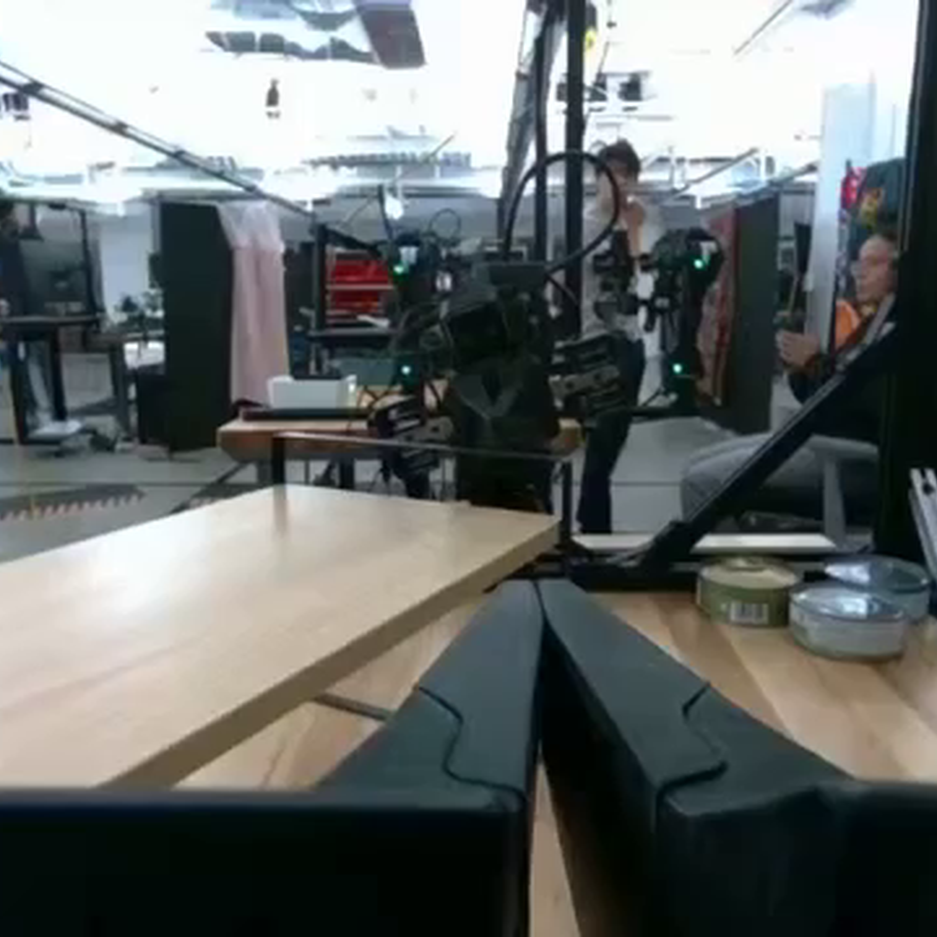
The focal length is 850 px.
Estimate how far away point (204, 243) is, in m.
5.067
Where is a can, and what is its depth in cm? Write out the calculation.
Position in the image: (748, 584)
Opposite edges: (698, 592), (789, 592)
Span in pixels = 789 − 698 = 91 px
Physical span ≈ 7.2 cm
Depth = focal length × physical span ÷ span in pixels = 850 × 7.2 ÷ 91 = 67.3 cm
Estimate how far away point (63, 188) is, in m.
4.899
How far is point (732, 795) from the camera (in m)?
0.056
